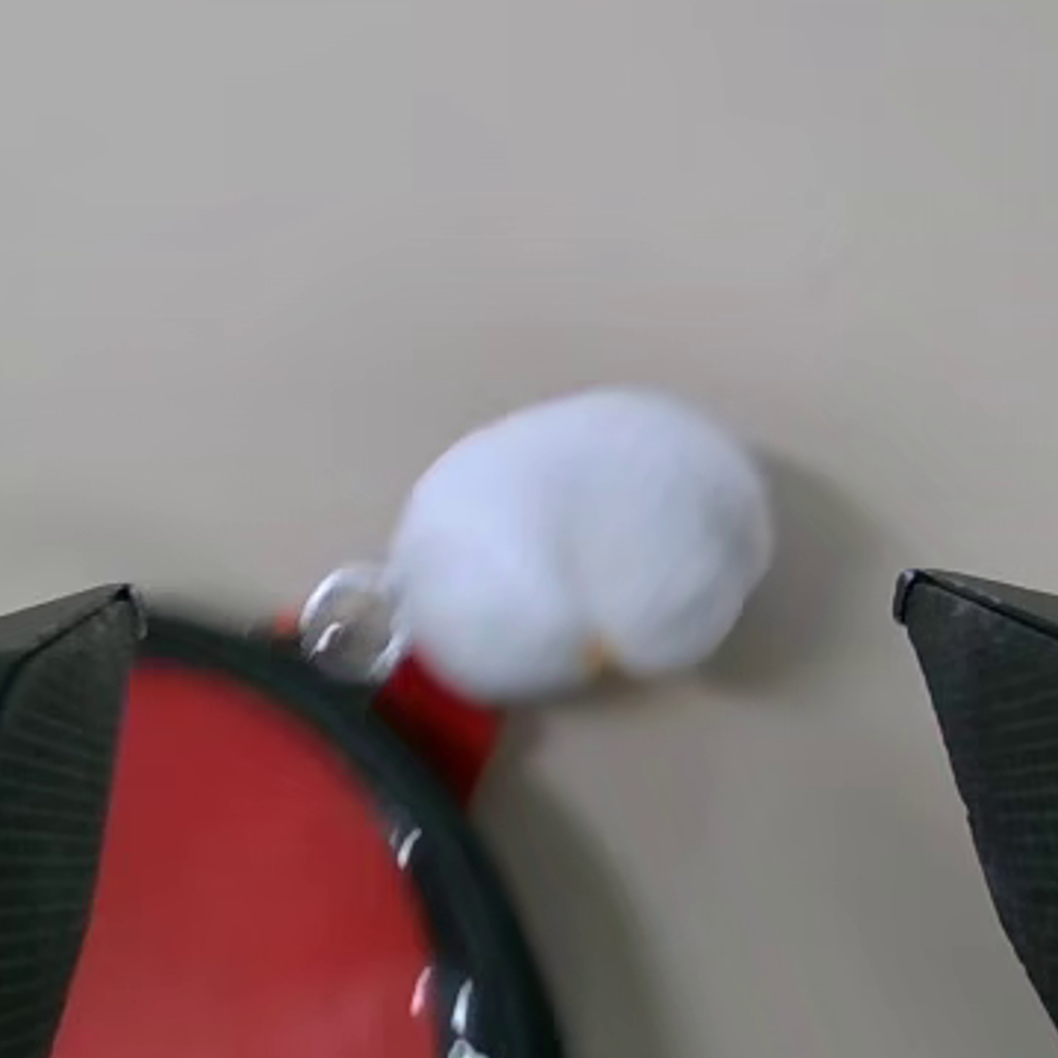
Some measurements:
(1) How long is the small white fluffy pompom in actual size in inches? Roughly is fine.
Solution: It measures roughly 3 inches.
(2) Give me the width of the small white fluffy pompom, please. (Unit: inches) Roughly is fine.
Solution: I'd put it at 2 inches.
